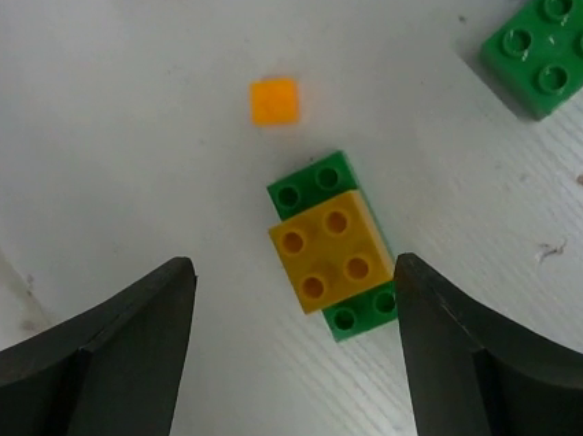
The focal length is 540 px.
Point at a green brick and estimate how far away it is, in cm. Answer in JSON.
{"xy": [327, 178], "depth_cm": 19.4}
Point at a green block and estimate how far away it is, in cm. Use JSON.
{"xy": [554, 45], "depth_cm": 16.7}
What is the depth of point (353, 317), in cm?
19.3
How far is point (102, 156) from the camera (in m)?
0.227
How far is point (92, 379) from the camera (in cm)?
8.2
